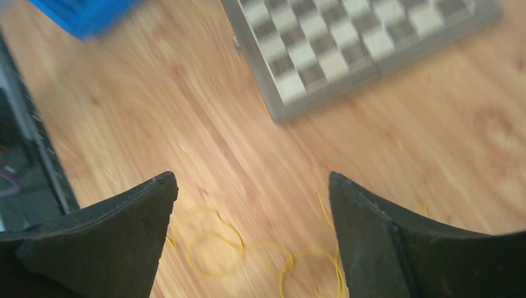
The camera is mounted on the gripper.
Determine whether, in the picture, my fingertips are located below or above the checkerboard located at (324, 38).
Below.

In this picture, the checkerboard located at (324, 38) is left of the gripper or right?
Right.

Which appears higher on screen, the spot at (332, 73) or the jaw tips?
The spot at (332, 73).

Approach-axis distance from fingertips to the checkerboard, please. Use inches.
9.7 inches.

